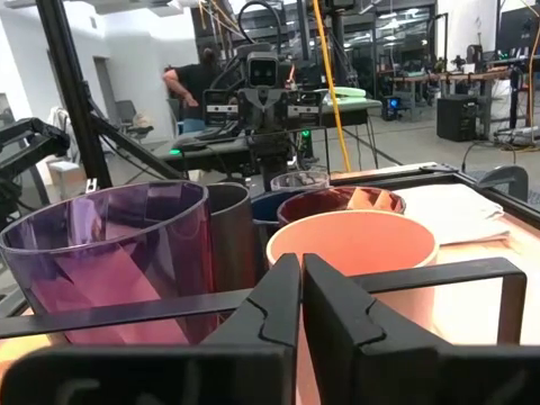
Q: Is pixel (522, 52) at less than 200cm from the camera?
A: no
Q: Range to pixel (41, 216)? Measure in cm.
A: ~17.9cm
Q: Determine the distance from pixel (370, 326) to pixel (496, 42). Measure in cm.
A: ~505.7cm
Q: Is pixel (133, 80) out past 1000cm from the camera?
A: no
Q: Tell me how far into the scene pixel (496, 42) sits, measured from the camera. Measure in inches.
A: ~159.5in
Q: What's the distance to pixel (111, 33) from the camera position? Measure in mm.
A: ~4668mm
